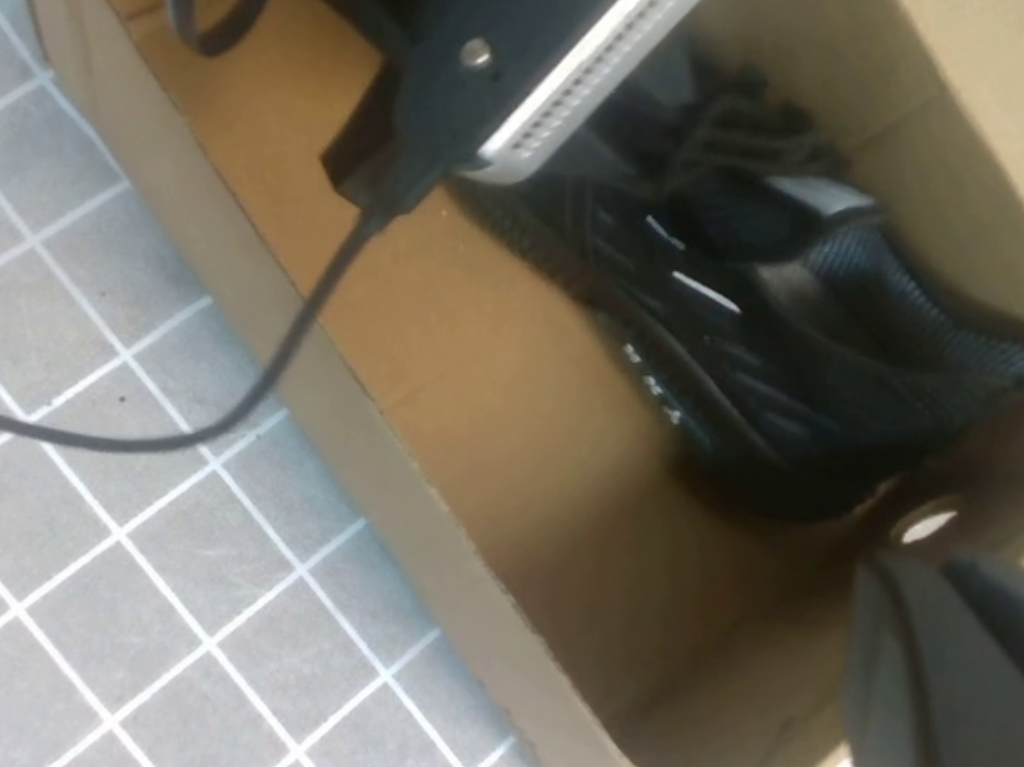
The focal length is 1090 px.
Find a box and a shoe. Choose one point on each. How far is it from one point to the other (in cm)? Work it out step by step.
Box: pixel (653, 631), depth ≈ 41.6 cm
Shoe: pixel (809, 365), depth ≈ 37.2 cm
Difference across the image ≈ 10.9 cm
Depth difference = 41.6 - 37.2 = 4.4 cm
Distance = √(difference across the image² + depth difference²) = √(10.9² + 4.4²) = 11.8 cm
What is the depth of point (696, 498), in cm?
42.9
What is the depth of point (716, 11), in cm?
38.4
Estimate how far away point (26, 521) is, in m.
0.369
